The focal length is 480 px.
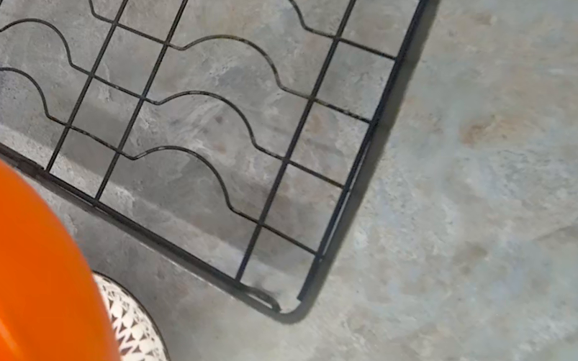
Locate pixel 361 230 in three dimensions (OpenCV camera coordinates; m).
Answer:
(0.034, 0.025, 0.306)

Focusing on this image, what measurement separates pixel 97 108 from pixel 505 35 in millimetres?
237

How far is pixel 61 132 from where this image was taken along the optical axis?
0.975 feet

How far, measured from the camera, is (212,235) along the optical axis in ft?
0.981

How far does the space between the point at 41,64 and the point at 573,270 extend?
0.315 meters

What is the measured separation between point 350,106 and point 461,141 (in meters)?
0.057

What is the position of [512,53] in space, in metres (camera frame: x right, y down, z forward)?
(0.112, -0.067, 0.324)

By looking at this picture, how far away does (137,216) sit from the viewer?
0.973 feet

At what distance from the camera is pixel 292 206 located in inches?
11.99

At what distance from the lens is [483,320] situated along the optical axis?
0.305 m

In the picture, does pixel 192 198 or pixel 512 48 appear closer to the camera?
pixel 192 198

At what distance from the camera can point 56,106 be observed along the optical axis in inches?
11.80

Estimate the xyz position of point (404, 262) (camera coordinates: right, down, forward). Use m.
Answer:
(0.054, 0.040, 0.306)

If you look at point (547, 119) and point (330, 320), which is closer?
point (330, 320)

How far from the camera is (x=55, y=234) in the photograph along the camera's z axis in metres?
0.072

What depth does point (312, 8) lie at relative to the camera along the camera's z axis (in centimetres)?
31.8

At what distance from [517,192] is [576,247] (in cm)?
3.2

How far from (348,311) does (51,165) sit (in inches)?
7.61

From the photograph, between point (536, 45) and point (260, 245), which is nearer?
point (260, 245)

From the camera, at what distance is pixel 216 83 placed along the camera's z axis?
1.013ft

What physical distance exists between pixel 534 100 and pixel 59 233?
0.297 meters
